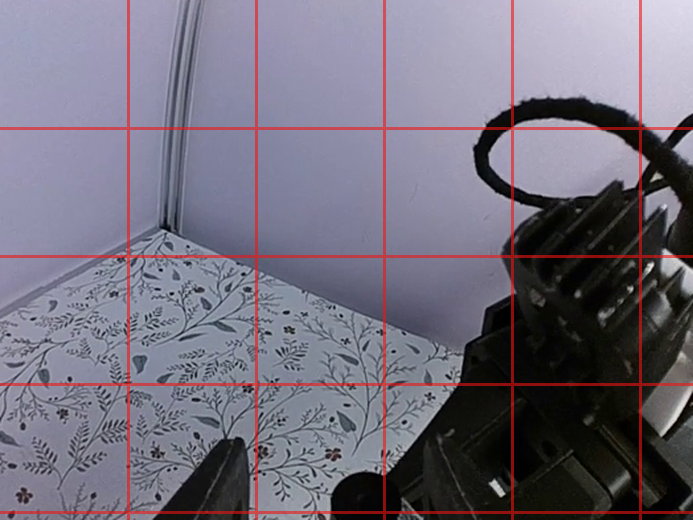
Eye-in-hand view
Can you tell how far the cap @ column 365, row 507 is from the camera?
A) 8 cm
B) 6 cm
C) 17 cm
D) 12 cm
A)
